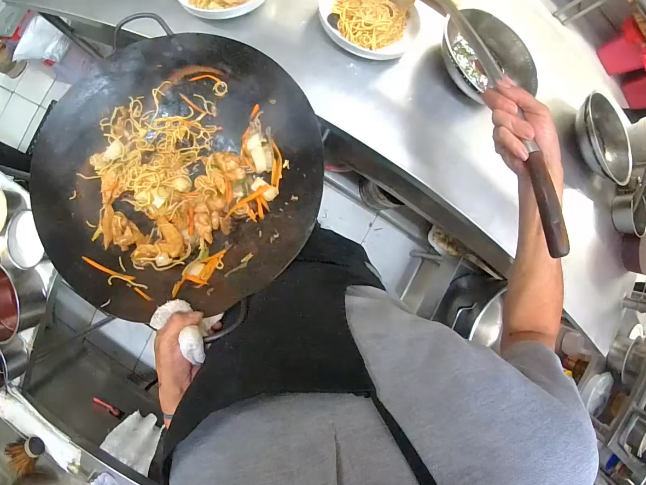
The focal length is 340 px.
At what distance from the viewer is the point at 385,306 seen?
13.76 inches

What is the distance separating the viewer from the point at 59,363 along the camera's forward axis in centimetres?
83.0

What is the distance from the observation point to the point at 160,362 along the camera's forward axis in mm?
354

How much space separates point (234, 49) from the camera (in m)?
0.455

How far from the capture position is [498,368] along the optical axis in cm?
23.0

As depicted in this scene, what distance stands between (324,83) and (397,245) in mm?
985

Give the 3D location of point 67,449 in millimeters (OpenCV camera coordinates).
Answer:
(-554, 469, 488)

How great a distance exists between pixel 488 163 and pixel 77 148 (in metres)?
0.750

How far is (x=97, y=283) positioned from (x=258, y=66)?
0.406m

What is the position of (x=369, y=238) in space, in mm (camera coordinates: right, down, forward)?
(200, -17, 1437)

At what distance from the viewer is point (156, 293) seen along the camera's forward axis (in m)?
0.426

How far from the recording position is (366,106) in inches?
23.14

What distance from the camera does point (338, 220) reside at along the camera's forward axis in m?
1.426

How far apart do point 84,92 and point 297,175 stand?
1.224ft

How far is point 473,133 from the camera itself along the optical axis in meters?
0.613

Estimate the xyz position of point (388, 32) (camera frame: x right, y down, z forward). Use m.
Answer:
(0.141, -0.396, 0.546)
